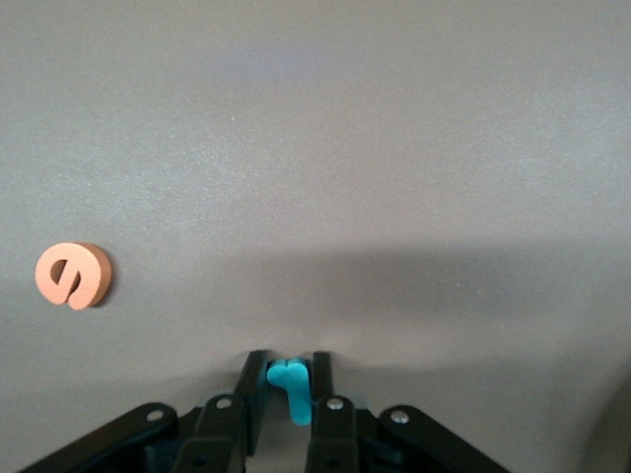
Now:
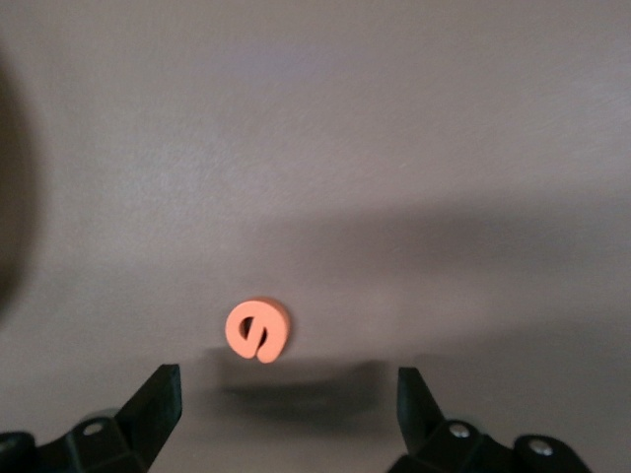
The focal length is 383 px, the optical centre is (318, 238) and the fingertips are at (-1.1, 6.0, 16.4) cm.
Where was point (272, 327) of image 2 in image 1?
[87, 274]
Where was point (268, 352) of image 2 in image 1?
[79, 299]
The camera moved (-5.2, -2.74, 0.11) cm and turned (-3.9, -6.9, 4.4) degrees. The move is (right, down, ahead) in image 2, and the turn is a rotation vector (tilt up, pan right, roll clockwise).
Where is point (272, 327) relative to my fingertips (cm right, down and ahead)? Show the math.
Match in image 1: (87, 274)
Lens distortion: small
Without the rotation = (87, 274) rotated by (3.9, 6.9, -4.4) degrees = (149, 261)
Parallax in x = 149 - 272 = -123 px
Pixels from centre = 149 - 318 = -169 px
Depth = (focal length * move right - pixels from centre * move ahead) / parallax = (383 * (-5.2) - (-169) * 0.11) / (-123) = (-1991.6 - (-18.59)) / (-123) = -1973.01 / (-123) = 16.0 cm
Right of the camera = (x - centre x) * depth / focal length = (272 - 318) * 16.0 / 383 = -1.9 cm
Down from the camera = (y - centre y) * depth / focal length = (327 - 238) * 16.0 / 383 = 3.7 cm
From the fingertips = (right, down, depth) - fingertips = (-1.9, 3.7, 16.0) - (-1.1, 6.0, 16.4) = (-0.8, -2.3, -0.4) cm
Between the fingers? no
